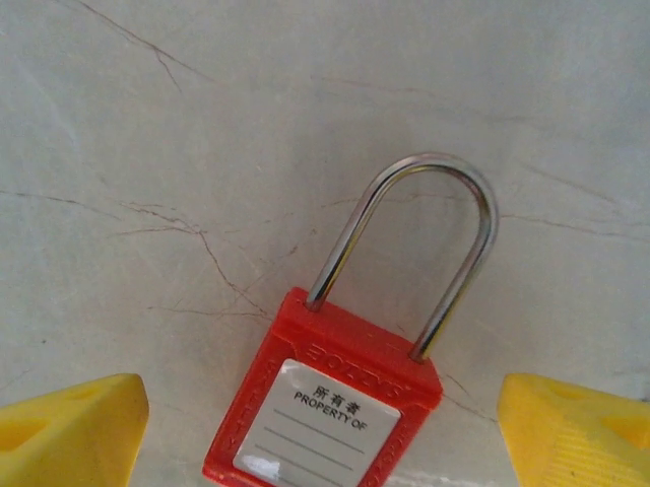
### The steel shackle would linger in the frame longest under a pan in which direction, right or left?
right

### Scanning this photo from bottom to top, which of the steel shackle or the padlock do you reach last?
the steel shackle

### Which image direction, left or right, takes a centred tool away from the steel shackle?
left

